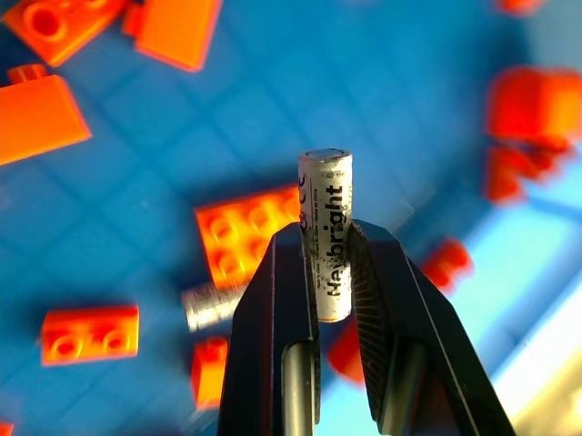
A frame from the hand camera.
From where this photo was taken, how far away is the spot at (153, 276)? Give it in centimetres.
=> 14.1 cm.
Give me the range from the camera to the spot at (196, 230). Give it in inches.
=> 5.7 in.
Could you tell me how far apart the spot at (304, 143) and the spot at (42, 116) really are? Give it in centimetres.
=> 9.7 cm.
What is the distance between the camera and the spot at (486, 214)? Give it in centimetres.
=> 21.0 cm.
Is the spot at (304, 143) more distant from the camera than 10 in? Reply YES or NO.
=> NO.
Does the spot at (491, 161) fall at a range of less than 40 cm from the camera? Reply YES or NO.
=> YES.
